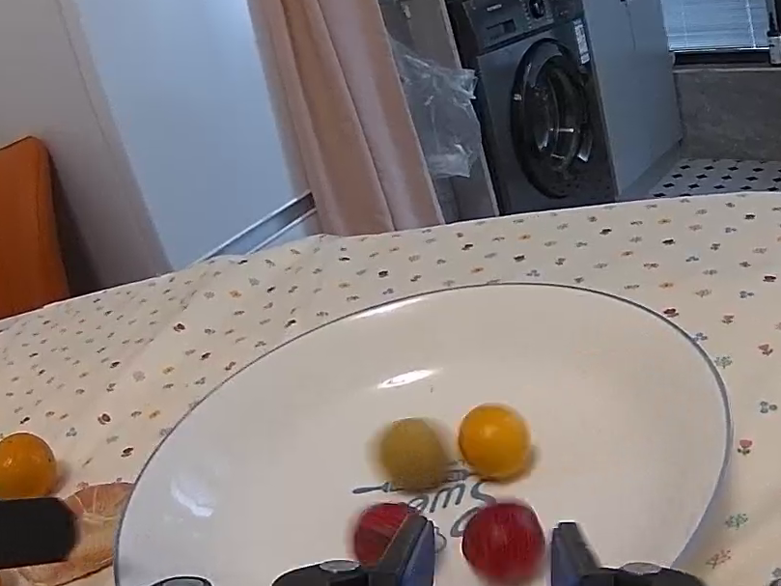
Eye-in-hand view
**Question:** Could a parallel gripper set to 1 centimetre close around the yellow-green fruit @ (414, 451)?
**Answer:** Nope.

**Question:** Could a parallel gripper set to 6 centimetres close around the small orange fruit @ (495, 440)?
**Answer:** Yep.

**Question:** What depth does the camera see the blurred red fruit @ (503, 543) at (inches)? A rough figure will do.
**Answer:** 7

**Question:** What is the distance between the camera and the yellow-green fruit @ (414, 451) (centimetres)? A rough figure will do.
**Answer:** 25

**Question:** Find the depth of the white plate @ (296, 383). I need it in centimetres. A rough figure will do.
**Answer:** 29

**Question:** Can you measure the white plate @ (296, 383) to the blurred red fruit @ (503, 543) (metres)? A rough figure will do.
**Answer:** 0.14

